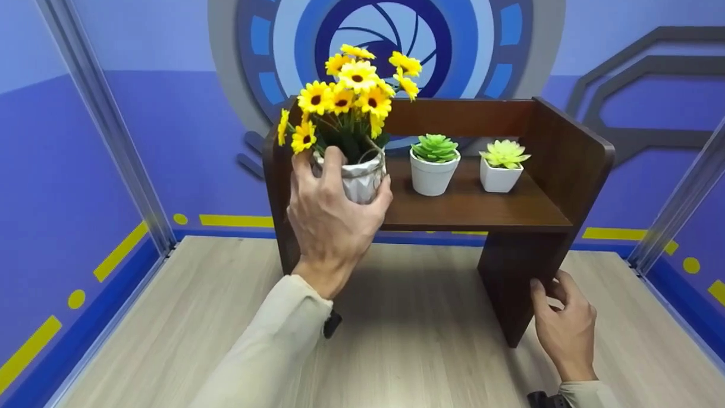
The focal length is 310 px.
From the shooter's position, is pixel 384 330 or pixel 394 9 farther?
pixel 384 330

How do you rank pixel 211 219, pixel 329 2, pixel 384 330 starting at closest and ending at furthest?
pixel 329 2 → pixel 384 330 → pixel 211 219

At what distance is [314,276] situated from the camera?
0.31m

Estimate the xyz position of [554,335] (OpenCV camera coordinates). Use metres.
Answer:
(0.260, 0.179, 0.433)

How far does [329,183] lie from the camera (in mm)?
309

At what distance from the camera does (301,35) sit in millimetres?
545

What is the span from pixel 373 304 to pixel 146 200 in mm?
585

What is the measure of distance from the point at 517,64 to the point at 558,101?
11.4 cm

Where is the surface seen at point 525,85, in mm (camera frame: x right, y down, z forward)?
(301, -219, 584)

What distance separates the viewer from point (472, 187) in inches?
19.20

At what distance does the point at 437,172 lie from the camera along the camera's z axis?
0.43 m

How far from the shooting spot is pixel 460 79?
58.3cm

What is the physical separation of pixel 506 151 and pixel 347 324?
1.386 ft

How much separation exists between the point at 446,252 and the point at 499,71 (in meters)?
0.42

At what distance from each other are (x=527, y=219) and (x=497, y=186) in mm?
63

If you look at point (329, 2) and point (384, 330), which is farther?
point (384, 330)

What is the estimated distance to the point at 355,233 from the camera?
32.4 cm

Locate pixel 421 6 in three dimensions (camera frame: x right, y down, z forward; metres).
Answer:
(0.096, -0.324, 0.514)

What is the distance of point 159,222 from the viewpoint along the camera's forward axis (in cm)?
77.9

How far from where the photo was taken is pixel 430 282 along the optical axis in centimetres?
71.6

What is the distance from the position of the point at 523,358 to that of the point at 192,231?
31.13 inches

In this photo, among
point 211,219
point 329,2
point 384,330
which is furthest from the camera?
point 211,219

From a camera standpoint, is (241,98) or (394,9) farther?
(241,98)
